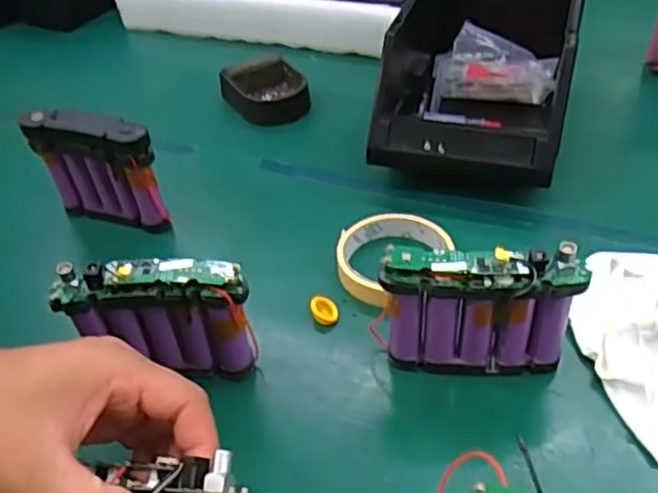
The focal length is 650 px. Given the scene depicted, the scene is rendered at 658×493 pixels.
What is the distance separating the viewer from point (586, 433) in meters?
0.392

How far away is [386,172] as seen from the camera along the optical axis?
608 millimetres

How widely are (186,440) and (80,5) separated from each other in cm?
79.9

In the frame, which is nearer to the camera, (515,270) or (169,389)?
(169,389)

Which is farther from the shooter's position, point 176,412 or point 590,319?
point 590,319

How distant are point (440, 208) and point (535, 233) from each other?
83mm

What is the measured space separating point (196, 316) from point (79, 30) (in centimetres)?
69.2

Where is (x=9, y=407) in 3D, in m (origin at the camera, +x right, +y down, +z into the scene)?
(-0.137, 0.069, 0.276)

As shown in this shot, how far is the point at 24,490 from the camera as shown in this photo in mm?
255

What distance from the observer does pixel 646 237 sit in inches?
20.20

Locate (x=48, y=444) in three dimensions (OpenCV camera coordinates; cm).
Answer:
(-11.8, 8.3, 27.1)

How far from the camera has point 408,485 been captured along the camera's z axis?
37.2 cm

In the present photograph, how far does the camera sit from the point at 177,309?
15.72 inches

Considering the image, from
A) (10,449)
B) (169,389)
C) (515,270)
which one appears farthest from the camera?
(515,270)

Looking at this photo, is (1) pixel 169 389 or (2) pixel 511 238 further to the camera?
(2) pixel 511 238

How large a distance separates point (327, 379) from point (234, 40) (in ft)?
1.864

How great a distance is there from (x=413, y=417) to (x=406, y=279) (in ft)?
0.297

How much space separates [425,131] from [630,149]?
213 mm

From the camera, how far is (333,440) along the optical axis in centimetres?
39.5

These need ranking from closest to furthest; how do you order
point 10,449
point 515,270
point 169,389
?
1. point 10,449
2. point 169,389
3. point 515,270

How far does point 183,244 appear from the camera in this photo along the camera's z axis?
568 millimetres

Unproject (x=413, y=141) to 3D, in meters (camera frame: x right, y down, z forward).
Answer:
(0.071, -0.088, 0.551)

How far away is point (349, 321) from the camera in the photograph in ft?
1.555
